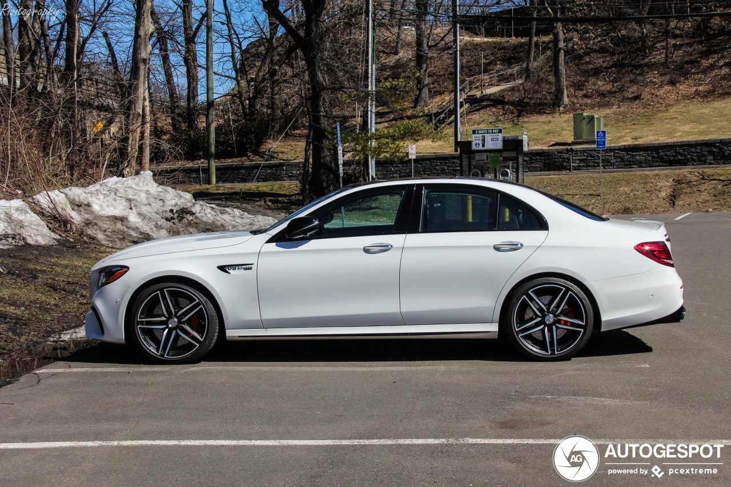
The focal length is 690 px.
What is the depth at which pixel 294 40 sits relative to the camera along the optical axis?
86.2 ft

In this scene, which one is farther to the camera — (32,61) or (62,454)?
(32,61)

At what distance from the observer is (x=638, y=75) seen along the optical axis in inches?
1826

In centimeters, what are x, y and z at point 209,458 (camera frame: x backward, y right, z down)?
(-403, -91, 125)

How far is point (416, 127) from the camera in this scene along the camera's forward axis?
23141 mm

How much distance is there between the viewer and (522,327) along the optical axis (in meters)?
5.84

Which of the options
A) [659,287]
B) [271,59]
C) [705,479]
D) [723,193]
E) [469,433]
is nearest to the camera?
[705,479]

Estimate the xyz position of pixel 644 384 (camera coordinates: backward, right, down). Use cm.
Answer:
(-525, 211, 107)

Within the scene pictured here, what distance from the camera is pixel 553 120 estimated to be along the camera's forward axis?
4328cm

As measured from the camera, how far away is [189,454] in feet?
13.5

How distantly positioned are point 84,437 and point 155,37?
31716 mm

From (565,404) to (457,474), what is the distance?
1421mm

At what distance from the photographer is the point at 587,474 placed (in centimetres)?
376

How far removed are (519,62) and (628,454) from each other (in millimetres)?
52631

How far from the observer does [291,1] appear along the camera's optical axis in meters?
33.5

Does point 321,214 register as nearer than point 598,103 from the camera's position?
Yes

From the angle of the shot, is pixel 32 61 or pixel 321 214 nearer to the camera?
pixel 321 214

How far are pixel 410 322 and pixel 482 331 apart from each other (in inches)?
24.0

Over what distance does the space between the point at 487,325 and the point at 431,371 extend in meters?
0.61

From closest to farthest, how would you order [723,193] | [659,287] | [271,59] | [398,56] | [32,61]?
[659,287] → [32,61] → [723,193] → [271,59] → [398,56]

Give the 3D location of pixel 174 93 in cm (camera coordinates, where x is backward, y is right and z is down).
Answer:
(-4109, -1132, -890)

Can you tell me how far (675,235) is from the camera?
16.6m

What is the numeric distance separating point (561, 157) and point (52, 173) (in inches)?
1030
